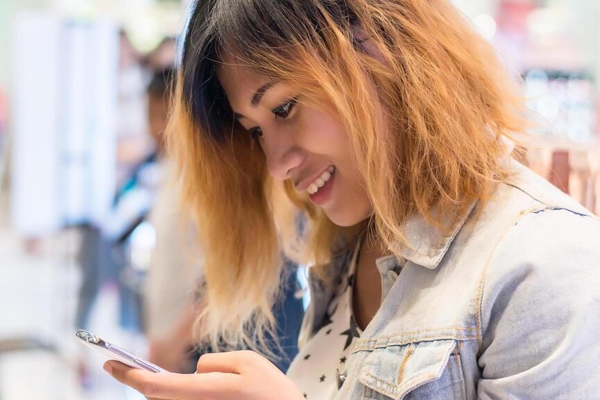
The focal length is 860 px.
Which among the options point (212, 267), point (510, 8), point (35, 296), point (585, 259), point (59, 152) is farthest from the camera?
point (510, 8)

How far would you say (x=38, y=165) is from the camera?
4.70 m

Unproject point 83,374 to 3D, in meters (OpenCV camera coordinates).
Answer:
(-1.24, 1.01, 4.84)

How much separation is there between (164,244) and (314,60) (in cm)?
139

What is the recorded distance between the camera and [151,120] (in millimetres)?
3024

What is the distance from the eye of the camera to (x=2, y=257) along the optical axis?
30.4 feet

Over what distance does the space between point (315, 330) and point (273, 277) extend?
0.11 meters

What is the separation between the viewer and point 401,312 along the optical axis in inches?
41.7

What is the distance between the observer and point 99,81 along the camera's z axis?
183 inches

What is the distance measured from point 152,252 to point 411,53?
1.50 meters

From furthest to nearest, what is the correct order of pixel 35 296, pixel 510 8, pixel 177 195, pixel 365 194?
1. pixel 510 8
2. pixel 35 296
3. pixel 177 195
4. pixel 365 194

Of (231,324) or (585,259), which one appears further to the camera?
(231,324)

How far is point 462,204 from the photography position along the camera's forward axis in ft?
3.41

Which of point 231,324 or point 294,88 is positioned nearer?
point 294,88

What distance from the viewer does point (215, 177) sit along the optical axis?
4.33ft

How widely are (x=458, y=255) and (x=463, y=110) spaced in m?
0.17

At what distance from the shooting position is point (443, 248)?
103 centimetres

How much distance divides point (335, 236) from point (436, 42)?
42cm

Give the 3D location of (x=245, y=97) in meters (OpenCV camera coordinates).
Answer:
(-0.07, -0.13, 1.12)

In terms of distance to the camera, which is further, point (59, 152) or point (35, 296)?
point (35, 296)

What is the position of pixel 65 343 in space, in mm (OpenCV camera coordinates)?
(-1453, 888, 5206)

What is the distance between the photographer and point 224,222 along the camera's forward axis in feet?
4.46

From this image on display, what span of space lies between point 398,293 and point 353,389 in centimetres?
13
